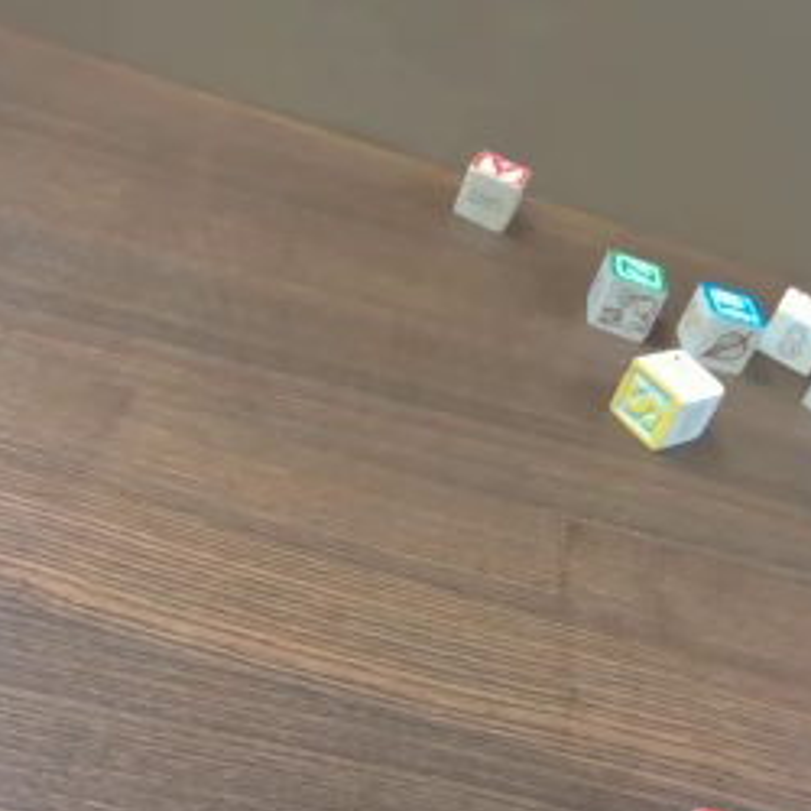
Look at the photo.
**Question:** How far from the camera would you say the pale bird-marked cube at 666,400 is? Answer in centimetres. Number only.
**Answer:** 43.6

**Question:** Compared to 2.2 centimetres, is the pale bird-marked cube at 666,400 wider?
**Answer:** yes

